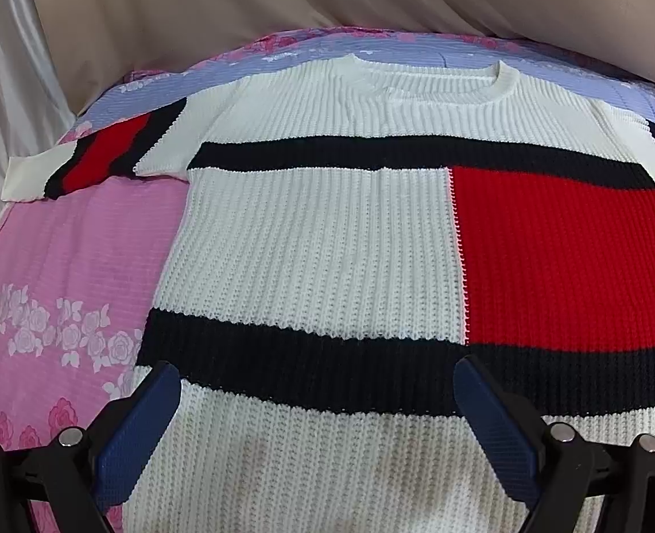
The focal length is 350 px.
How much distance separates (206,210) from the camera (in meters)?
0.28

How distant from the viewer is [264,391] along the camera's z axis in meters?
0.19

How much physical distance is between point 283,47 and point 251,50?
61 millimetres

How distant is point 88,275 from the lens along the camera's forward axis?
0.27 metres

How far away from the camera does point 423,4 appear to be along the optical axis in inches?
17.17

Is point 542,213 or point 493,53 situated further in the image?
point 493,53

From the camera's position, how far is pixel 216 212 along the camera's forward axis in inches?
10.71

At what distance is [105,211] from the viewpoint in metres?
0.32

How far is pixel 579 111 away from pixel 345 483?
1.461ft

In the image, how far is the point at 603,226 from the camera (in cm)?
22.9

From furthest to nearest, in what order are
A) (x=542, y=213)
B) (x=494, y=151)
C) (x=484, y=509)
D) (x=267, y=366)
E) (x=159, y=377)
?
(x=494, y=151), (x=542, y=213), (x=267, y=366), (x=484, y=509), (x=159, y=377)

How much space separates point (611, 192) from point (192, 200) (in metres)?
0.38

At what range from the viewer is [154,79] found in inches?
19.08

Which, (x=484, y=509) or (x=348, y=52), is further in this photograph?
(x=348, y=52)

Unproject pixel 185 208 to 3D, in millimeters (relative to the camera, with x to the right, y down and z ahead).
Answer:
(-122, -50, 285)

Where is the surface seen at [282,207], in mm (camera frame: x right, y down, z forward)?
(-35, -45, 271)

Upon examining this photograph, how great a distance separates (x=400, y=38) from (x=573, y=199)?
408 millimetres
